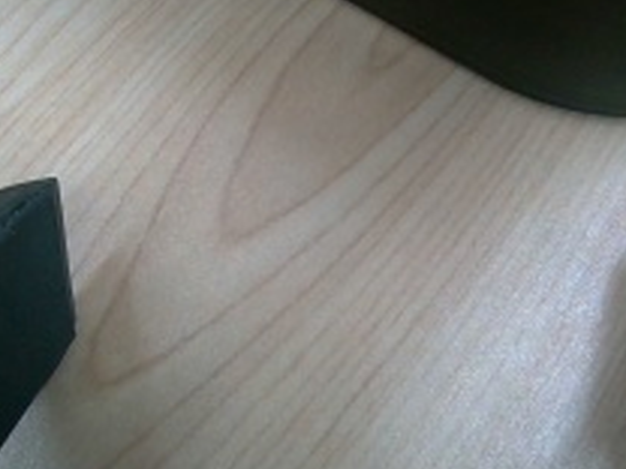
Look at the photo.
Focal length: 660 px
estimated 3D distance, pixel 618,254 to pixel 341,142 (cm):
4.6
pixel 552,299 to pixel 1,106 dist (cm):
9.5
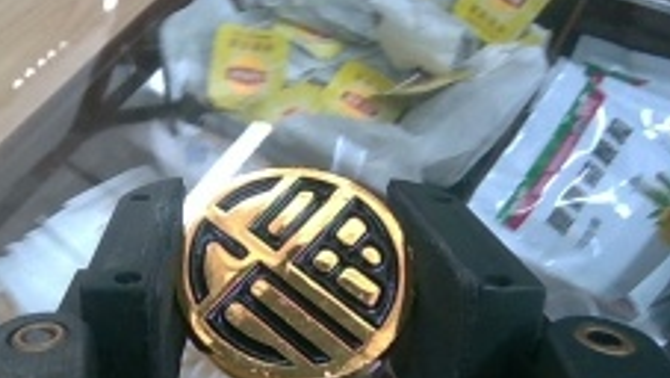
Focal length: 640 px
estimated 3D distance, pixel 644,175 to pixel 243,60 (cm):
13.7
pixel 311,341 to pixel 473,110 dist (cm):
15.1
